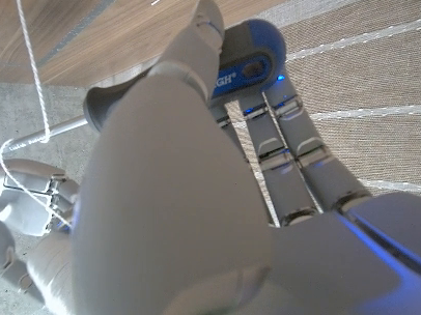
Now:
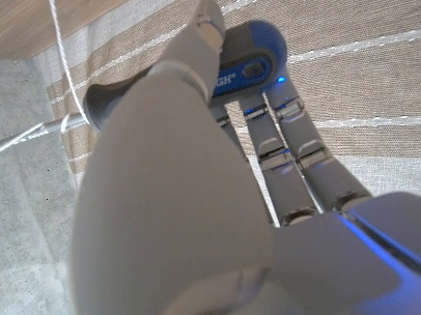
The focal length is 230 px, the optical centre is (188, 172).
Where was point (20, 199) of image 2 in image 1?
hidden
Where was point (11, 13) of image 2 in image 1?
[82, 53]
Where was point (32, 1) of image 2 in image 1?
[100, 45]
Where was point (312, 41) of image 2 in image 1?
[361, 99]
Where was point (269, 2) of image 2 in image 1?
[317, 59]
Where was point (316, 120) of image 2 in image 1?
[362, 178]
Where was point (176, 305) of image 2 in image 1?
on the gripper
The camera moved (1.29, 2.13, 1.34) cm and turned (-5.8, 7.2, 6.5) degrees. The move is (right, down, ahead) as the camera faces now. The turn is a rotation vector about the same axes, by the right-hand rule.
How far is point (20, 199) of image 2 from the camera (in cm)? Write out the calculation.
Match in image 1: hidden, so can't triangulate
Estimated depth ≈ 82.8 cm
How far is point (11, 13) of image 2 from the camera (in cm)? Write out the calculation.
Match in image 1: (82, 53)
Lens distortion: small, but non-square pixels can throw off triangulation
Estimated depth ≈ 50.4 cm
